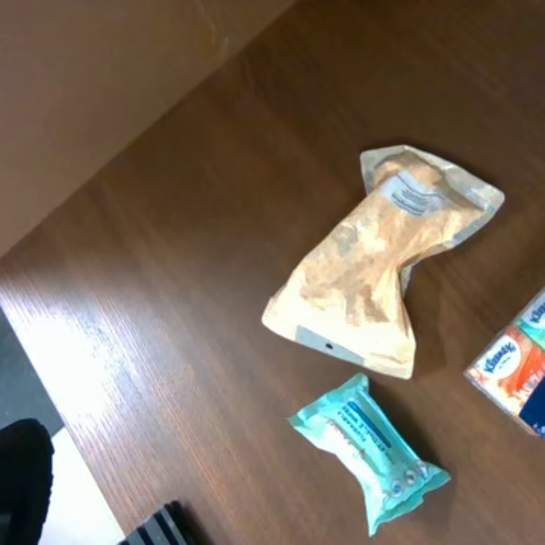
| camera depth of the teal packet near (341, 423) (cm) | 40.8 |
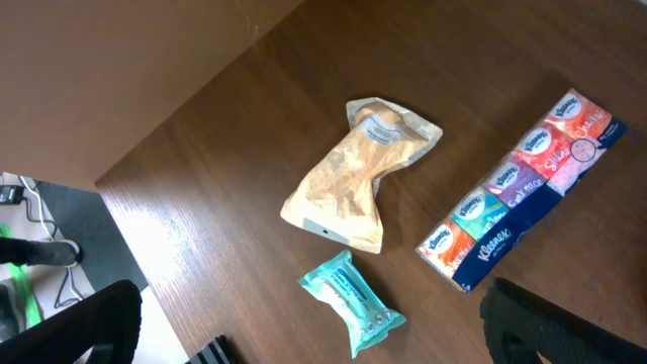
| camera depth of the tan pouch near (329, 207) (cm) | 44.1 |
